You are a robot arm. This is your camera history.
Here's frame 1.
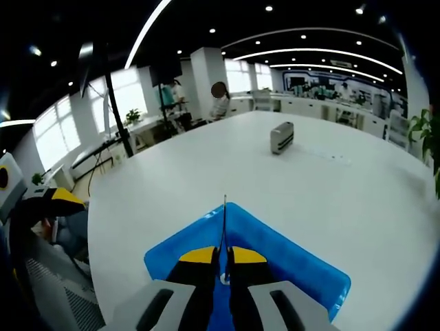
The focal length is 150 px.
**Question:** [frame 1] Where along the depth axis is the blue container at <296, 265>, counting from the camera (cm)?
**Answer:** about 10.9 cm

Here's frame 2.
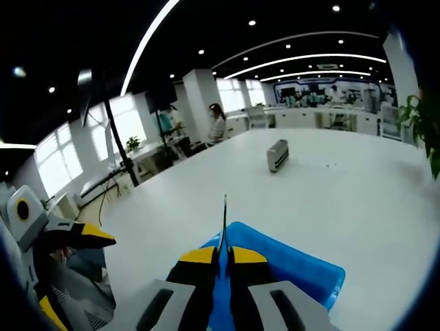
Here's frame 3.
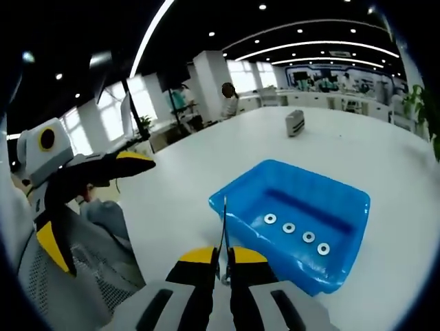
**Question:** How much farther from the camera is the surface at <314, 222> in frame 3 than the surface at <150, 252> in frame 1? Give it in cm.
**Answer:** 3.2 cm

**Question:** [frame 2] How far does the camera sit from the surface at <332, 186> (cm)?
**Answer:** about 27.5 cm

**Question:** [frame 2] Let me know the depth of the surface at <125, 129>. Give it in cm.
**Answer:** about 337.5 cm

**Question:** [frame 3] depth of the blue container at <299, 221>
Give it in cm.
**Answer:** about 16.6 cm

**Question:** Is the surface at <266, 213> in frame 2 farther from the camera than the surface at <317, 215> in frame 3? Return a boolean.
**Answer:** true

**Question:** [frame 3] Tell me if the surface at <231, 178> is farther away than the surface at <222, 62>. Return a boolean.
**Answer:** false

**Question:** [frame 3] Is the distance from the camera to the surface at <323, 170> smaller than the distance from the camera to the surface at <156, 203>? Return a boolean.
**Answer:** true

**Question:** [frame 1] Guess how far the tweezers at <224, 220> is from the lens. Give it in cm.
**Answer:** about 16.9 cm

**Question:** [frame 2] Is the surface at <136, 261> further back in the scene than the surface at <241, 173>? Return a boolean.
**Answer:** false

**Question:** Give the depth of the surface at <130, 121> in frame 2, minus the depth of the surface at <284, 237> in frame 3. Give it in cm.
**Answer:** 327.0 cm

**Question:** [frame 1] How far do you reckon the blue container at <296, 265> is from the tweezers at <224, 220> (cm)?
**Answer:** about 9.8 cm

